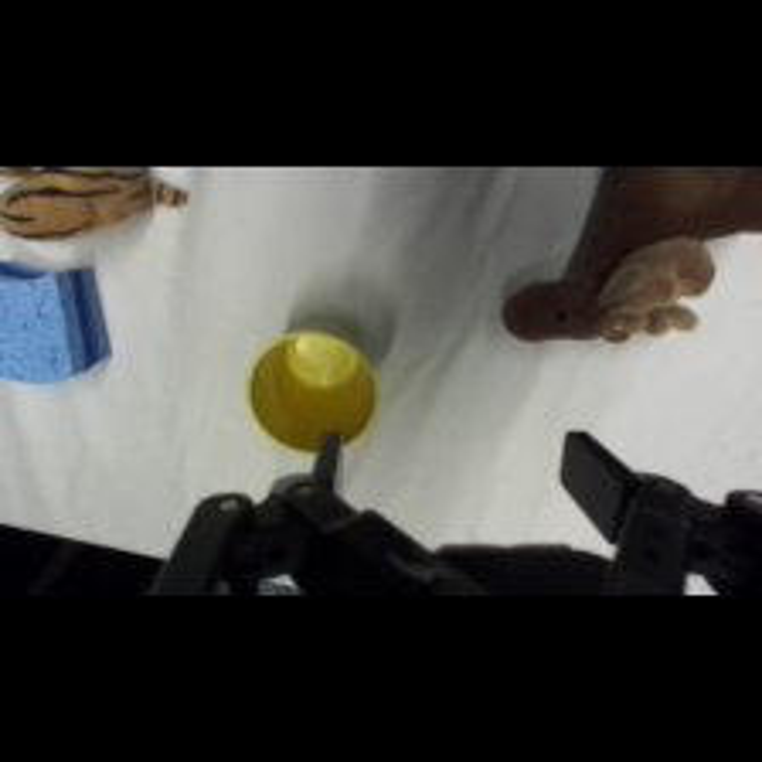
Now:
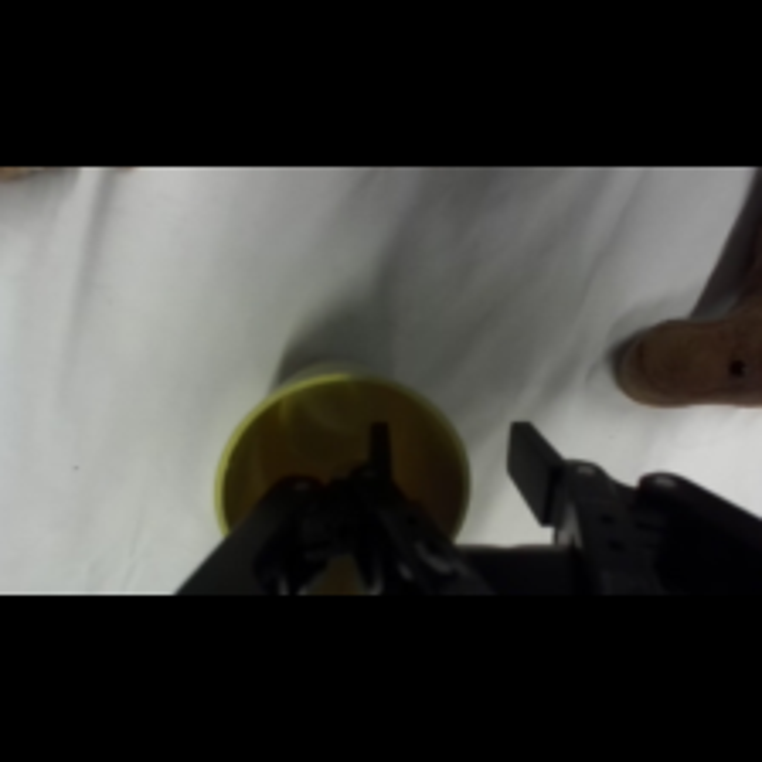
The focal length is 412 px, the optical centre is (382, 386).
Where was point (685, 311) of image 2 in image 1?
[559, 270]
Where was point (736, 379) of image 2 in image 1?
[562, 322]
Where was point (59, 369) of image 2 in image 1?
[149, 331]
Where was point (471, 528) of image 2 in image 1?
[414, 428]
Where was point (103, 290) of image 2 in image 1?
[170, 282]
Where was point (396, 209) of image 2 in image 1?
[344, 218]
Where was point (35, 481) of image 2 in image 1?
[142, 399]
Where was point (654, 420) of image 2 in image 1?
[540, 351]
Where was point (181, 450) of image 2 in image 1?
[224, 379]
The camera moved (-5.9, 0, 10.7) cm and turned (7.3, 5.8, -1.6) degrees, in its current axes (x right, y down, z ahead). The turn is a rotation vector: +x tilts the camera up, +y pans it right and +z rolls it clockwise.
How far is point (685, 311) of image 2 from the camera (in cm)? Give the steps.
Same point in image 1: (559, 270)
Lens distortion: small
With the camera's turn undone = (559, 270) rotated by (-7.3, -5.8, 1.6) degrees = (510, 332)
Disparity in x = 510 - 685 = -175 px
Pixels from centre = 510 - 382 = 128 px
Depth = (focal length * move right - pixels from centre * move ahead) / disparity = (412 * (-5.9) - 128 * 10.7) / (-175) = (-2430.8 - 1369.6) / (-175) = -3800.4 / (-175) = 21.7 cm
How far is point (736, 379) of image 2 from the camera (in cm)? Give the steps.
Same point in image 1: (562, 322)
Lens distortion: small
With the camera's turn undone = (562, 322) rotated by (-7.3, -5.8, 1.6) degrees = (514, 381)
Disparity in x = 514 - 736 = -222 px
Pixels from centre = 514 - 382 = 132 px
Depth = (focal length * move right - pixels from centre * move ahead) / disparity = (412 * (-5.9) - 132 * 10.7) / (-222) = (-2430.8 - 1412.4) / (-222) = -3843.2 / (-222) = 17.3 cm
